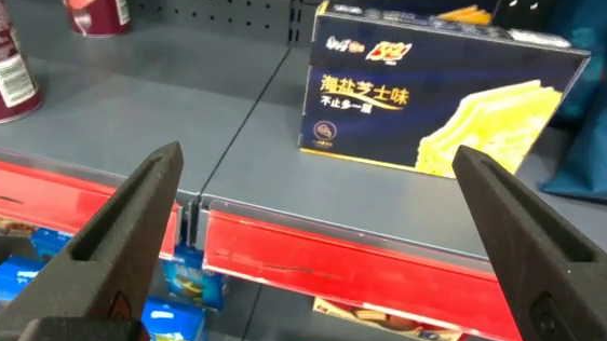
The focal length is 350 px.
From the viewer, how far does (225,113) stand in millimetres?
302

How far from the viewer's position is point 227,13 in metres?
0.429

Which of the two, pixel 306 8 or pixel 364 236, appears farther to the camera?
pixel 306 8

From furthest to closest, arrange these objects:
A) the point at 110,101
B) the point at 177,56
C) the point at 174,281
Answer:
1. the point at 174,281
2. the point at 177,56
3. the point at 110,101

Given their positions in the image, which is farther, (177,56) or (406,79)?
(177,56)

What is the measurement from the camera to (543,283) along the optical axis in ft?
0.259

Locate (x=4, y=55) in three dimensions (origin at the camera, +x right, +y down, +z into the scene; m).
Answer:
(-0.211, -0.081, 0.240)

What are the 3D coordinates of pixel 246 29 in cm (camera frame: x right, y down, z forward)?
(-7.1, -17.7, 43.6)

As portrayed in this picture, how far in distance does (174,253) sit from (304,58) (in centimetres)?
27.2

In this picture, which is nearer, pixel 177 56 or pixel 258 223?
pixel 258 223

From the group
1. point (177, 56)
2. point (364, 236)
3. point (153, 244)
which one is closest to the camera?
point (153, 244)

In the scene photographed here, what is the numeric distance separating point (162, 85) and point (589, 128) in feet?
1.158

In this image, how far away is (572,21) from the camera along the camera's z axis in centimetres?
30.8

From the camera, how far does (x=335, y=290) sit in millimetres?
223

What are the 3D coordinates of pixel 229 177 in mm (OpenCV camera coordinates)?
(-51, 5, 240)

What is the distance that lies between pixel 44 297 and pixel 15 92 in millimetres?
268

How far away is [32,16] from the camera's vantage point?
1.343ft

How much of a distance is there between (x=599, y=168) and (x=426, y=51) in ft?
0.499

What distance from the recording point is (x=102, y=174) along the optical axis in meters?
0.231

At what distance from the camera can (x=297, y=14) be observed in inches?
16.45

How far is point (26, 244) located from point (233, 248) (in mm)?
614

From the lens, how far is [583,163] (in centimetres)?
25.8

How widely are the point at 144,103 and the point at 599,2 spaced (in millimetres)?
389
